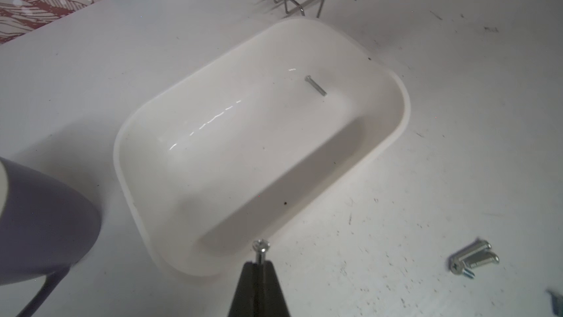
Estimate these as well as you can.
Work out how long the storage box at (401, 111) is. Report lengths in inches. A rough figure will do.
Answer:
10 in
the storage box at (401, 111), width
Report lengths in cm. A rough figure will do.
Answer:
17 cm
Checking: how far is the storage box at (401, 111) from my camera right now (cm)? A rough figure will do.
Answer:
19 cm
